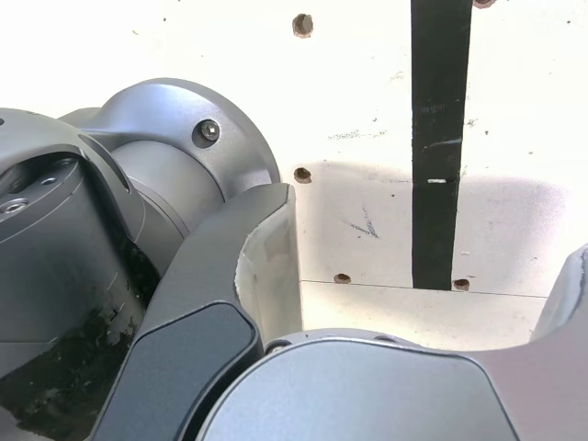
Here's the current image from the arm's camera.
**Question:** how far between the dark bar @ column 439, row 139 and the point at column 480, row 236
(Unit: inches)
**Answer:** Just about 2.2 inches.

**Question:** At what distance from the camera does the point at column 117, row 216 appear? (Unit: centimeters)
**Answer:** It's about 11.1 centimeters away.

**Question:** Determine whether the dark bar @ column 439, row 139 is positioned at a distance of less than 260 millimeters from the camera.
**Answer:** Yes.

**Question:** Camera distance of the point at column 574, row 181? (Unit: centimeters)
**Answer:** About 14.7 centimeters from the camera.

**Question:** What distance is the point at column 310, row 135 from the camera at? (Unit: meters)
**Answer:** Around 0.167 meters.

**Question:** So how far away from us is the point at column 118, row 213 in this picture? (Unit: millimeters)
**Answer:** Depth: 110 millimeters.

